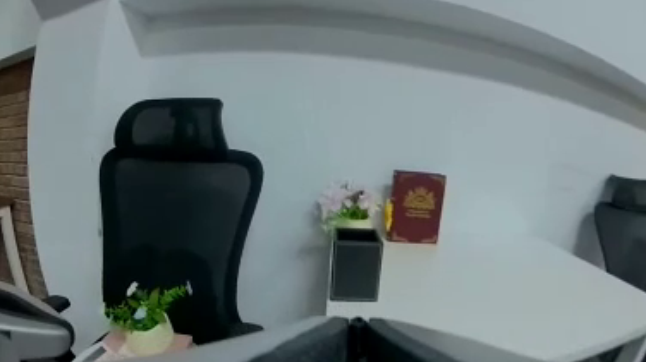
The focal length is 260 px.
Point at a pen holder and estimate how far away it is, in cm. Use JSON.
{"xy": [356, 263], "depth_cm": 43.7}
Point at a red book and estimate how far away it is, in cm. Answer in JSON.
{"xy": [414, 208], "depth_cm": 78.0}
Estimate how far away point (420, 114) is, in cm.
82.5
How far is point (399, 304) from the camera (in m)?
0.451
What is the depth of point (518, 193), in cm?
90.7
